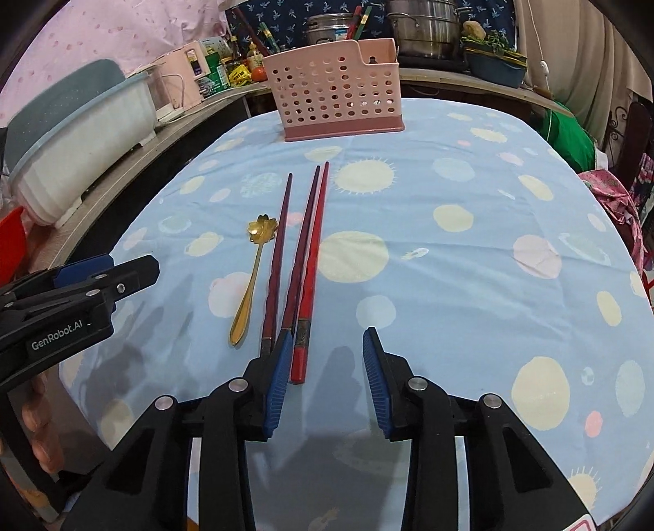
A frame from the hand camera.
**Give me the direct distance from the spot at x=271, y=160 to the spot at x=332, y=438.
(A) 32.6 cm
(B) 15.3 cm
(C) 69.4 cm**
(A)

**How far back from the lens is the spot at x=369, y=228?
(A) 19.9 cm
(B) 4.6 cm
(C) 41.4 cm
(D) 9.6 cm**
(A)

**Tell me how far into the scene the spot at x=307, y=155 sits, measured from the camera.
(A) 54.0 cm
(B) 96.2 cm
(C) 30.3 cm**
(C)

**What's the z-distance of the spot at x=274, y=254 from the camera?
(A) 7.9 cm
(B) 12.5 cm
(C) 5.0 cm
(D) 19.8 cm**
(D)

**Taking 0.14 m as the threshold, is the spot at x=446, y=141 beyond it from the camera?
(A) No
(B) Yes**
(B)

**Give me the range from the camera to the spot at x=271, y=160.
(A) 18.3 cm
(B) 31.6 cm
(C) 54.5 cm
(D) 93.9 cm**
(B)

